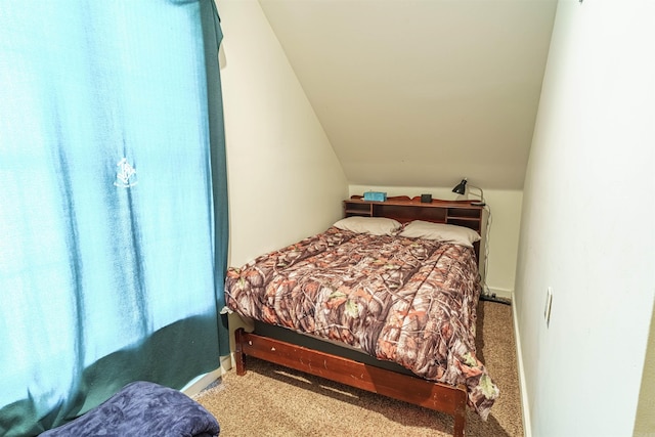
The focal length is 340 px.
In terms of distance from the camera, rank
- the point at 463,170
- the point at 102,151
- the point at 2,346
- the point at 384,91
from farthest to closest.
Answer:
the point at 463,170 > the point at 384,91 > the point at 102,151 > the point at 2,346

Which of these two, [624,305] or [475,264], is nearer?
[624,305]

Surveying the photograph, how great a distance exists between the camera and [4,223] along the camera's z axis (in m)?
1.20

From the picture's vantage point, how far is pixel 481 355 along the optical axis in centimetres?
238

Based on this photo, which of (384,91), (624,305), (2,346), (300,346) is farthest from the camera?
(384,91)

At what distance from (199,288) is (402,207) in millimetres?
2518

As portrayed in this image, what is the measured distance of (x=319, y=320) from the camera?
1.85 meters

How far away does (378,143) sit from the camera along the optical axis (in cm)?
329

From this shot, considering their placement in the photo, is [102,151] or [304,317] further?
[304,317]

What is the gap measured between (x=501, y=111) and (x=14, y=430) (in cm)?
331

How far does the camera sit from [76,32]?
135 centimetres

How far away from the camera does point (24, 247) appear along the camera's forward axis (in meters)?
1.25

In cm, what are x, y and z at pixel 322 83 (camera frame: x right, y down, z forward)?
(-4, -115, 285)

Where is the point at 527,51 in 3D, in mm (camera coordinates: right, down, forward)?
(1291, -1077, 2166)

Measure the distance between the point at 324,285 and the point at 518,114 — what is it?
79.6 inches

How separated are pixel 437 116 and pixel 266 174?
1.50 metres

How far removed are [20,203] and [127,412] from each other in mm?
884

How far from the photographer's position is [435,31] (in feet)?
7.22

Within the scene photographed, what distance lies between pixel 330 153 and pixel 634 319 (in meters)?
3.13

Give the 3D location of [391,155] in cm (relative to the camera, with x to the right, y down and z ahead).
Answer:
(64, -64, 338)

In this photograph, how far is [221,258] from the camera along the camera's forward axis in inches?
82.1

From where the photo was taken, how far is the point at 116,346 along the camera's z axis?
5.16ft

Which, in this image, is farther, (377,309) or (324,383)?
(324,383)
